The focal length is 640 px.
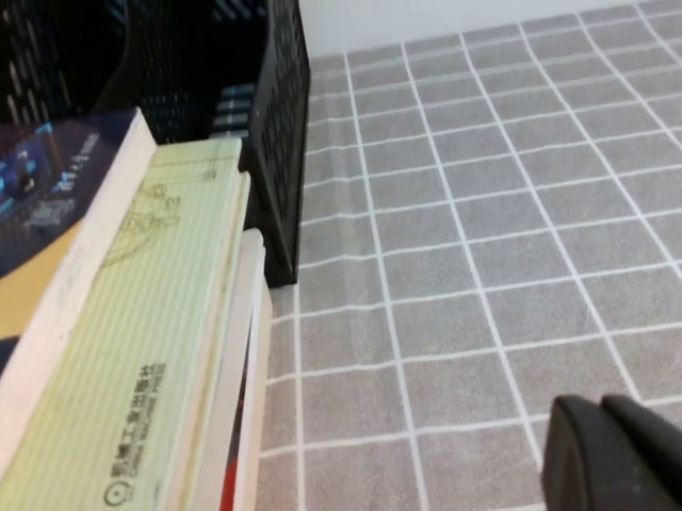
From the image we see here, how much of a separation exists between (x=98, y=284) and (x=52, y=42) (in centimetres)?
30.7

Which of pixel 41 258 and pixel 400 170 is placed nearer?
pixel 41 258

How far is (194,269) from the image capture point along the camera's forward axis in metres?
0.23

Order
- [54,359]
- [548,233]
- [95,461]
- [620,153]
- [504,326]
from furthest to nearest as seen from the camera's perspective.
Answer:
[620,153], [548,233], [504,326], [54,359], [95,461]

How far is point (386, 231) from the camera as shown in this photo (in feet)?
1.29

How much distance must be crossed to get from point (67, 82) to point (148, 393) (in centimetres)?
36.0

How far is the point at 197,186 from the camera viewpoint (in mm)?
260

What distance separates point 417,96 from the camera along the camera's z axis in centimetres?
50.8

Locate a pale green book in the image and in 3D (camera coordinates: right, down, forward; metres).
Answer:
[129,373], at (-0.063, 0.031, 0.194)

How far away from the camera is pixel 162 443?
176mm

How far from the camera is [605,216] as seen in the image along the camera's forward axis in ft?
1.24

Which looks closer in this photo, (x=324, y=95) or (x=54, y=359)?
(x=54, y=359)

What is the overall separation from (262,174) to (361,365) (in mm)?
106

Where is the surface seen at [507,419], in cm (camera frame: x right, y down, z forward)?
(7.5, 6.7, 29.0)

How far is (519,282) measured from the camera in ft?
1.15

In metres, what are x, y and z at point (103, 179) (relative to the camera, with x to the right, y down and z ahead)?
(-0.086, -0.033, 0.238)

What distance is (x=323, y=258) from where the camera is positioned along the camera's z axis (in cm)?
38.3

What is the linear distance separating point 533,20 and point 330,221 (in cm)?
30.6
